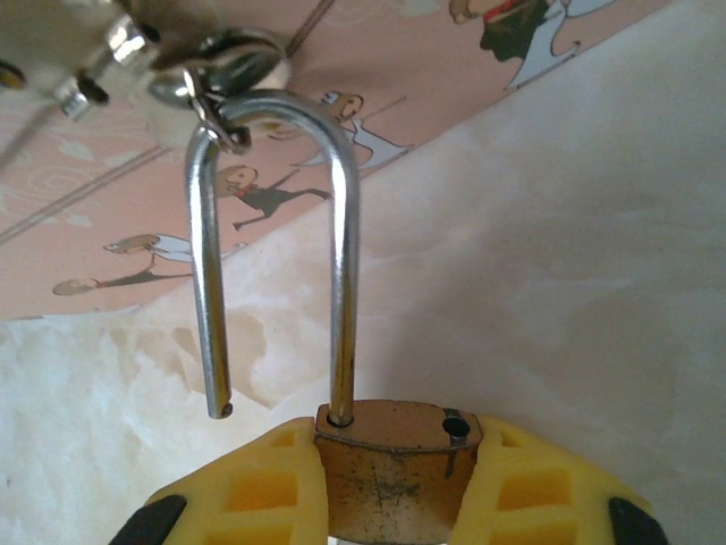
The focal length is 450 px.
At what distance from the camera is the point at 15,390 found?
0.669ft

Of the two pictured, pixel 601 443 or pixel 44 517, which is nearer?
pixel 601 443

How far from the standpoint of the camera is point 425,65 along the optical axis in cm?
8.0

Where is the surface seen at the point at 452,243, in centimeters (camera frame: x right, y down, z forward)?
(2.0, -0.8, 10.1)

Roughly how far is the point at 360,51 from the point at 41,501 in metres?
0.226

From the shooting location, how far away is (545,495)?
0.217 feet

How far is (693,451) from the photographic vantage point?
7.9 cm

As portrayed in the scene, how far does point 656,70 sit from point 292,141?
0.228ft

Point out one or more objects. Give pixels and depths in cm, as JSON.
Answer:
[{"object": "padlock", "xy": [391, 471], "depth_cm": 7.0}]

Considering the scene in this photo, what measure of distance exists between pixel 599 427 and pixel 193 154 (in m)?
0.088

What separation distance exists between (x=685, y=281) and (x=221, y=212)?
0.097m

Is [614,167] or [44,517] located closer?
[614,167]

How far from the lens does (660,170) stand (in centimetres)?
8.1

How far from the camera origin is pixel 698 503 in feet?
0.257

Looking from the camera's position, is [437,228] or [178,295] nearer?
[437,228]

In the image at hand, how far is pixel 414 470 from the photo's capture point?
0.074 meters

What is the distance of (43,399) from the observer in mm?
191

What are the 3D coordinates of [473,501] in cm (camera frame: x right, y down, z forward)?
(1.5, 3.1, 6.2)
